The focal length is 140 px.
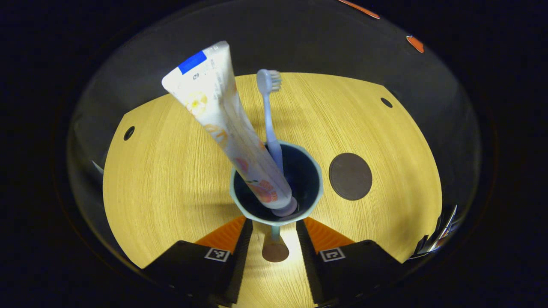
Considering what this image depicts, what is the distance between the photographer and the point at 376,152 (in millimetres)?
259

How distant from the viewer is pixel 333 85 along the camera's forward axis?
361 millimetres

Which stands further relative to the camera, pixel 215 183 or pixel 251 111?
pixel 251 111

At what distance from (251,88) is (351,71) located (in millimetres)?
365

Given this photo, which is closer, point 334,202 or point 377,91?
point 334,202

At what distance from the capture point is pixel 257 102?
31.1cm

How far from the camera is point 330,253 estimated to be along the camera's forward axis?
0.198ft

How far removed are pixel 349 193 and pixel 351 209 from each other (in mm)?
35

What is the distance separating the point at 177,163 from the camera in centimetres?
22.9

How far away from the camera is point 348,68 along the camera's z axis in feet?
1.068

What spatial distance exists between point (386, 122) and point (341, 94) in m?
0.180

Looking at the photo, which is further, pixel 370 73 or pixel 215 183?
pixel 370 73

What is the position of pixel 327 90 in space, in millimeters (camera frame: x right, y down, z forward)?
(164, -230, 346)

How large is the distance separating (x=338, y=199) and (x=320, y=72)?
437 millimetres

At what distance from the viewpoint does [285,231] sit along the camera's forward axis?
0.190m

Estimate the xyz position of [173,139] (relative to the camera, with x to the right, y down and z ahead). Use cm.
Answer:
(-23.0, -4.6, 25.3)

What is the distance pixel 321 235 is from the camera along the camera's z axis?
0.091 metres

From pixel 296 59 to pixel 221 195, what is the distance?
43.1 centimetres

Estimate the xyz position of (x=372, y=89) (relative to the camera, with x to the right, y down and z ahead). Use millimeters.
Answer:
(414, -320, 389)

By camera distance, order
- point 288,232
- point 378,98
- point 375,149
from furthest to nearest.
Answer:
point 378,98 > point 375,149 > point 288,232

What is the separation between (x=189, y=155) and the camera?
0.784ft

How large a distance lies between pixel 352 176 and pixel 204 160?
288 mm

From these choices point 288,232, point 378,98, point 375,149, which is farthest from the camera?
point 378,98
